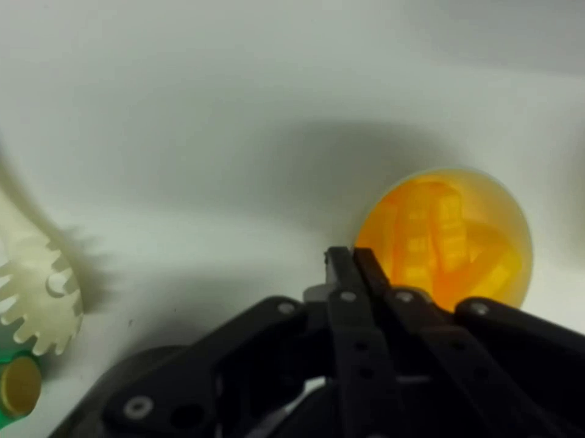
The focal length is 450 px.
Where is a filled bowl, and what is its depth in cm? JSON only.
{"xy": [501, 209], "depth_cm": 17.9}
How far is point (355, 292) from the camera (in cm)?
13.0
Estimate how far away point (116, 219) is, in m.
0.212
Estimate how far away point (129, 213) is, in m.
0.211
